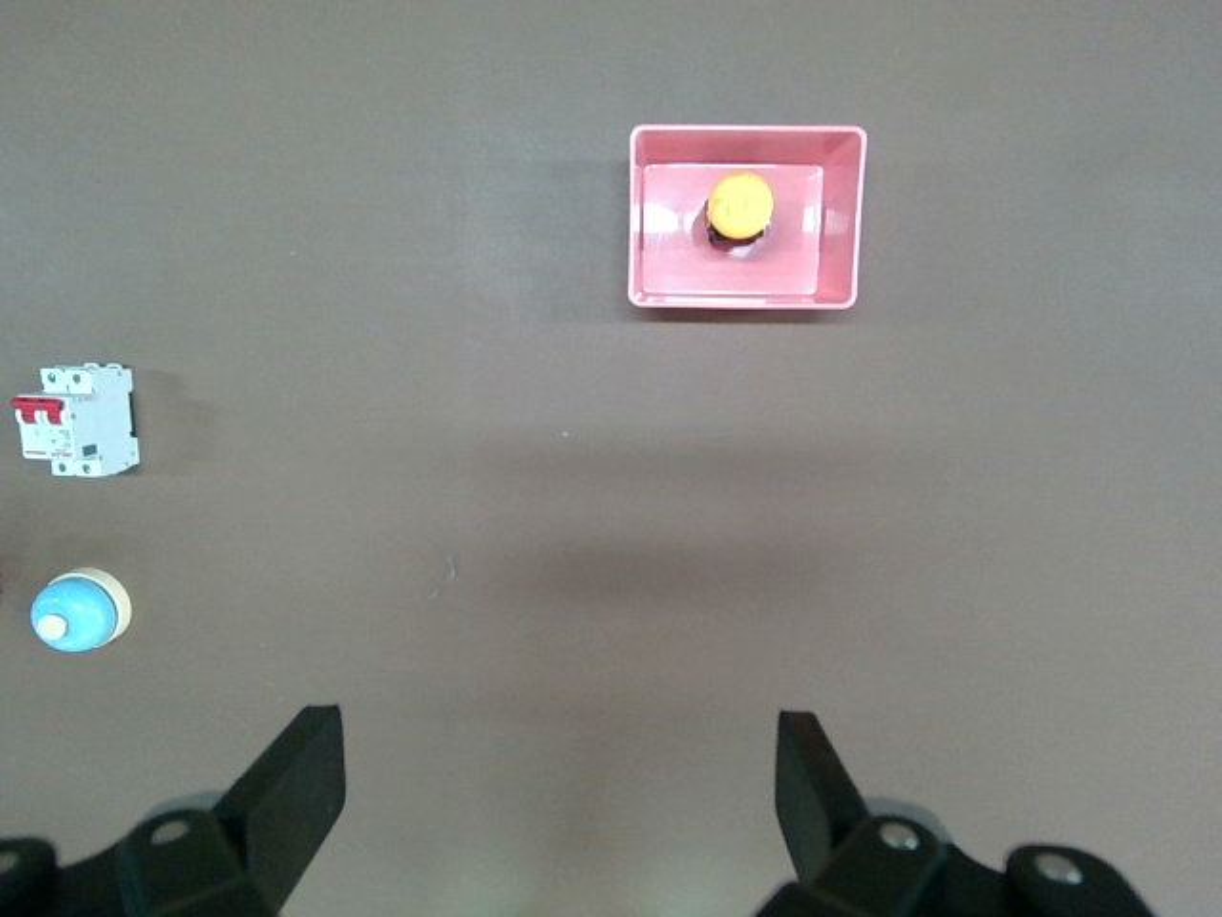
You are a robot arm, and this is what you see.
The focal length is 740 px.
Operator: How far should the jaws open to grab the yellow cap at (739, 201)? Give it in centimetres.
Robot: 3.9 cm.
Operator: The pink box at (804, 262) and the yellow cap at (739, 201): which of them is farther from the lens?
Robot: The pink box.
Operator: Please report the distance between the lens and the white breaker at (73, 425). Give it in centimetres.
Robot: 50.3 cm.
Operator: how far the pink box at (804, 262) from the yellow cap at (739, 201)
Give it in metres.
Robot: 0.109 m.
